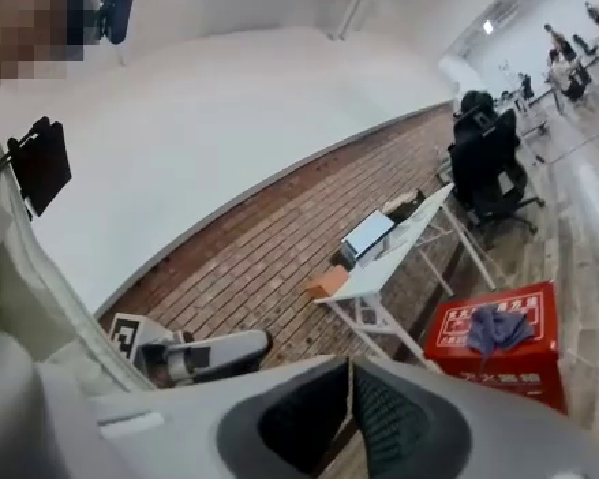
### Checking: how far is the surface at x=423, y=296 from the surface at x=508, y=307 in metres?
~1.13 metres

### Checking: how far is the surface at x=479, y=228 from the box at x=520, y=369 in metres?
~1.94 metres

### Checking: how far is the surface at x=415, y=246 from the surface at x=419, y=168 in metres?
~1.00 metres

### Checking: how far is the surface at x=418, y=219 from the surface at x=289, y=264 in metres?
~0.73 metres

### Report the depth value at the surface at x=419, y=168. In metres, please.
~1.78 metres

